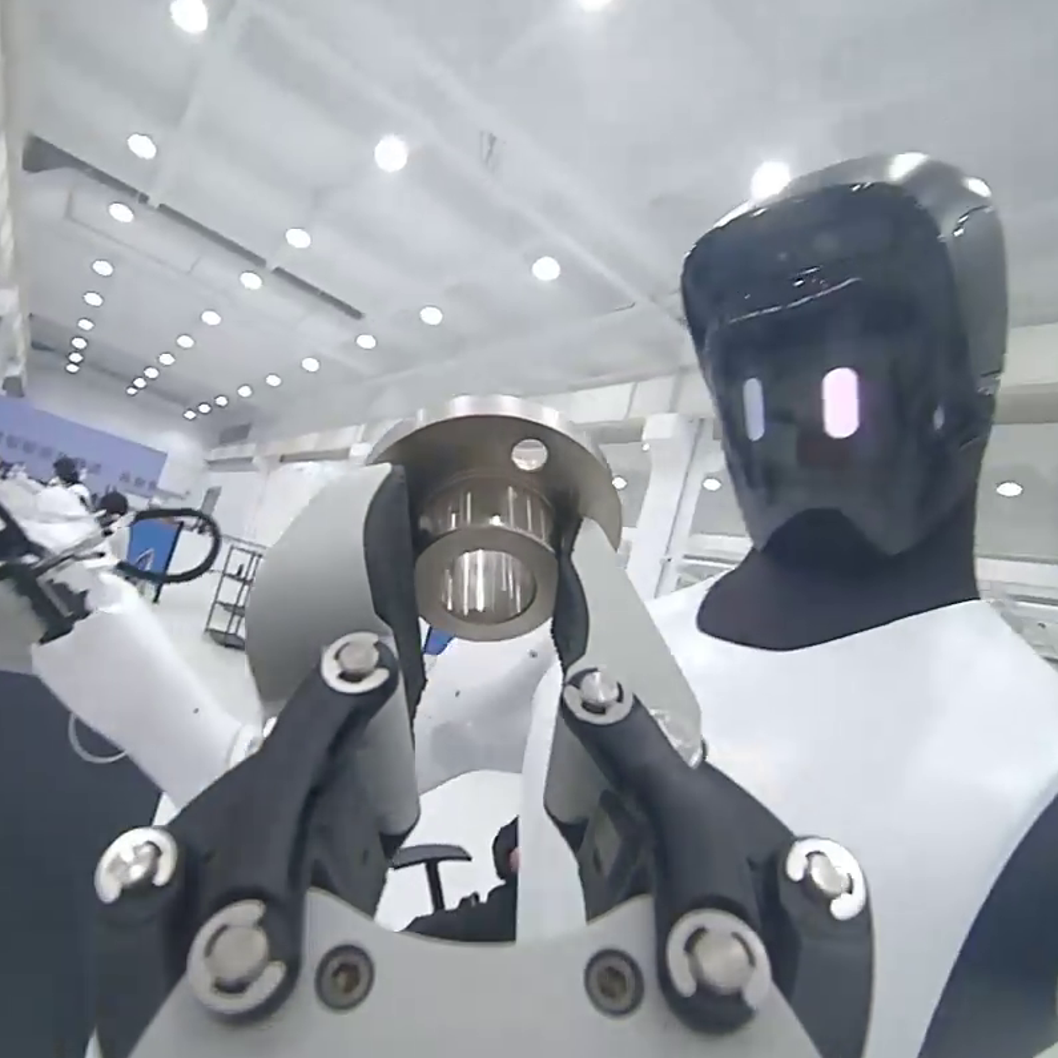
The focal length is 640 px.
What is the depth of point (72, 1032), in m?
1.089
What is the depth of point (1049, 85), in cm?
322.4
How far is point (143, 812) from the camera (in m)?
1.131
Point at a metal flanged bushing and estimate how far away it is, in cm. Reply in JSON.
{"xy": [497, 470], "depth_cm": 13.3}
